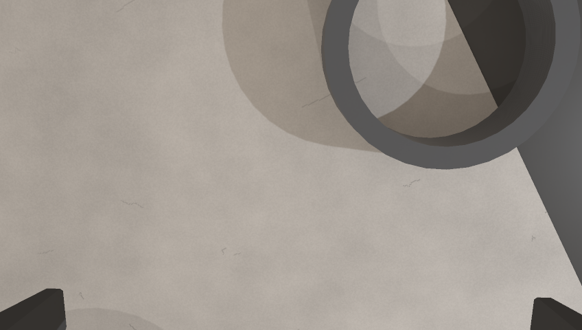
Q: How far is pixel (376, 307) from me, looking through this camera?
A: The camera is 9.0 inches from pixel (376, 307).
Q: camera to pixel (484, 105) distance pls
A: Its depth is about 8.2 inches.
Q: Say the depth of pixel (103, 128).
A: That's 8.4 inches.
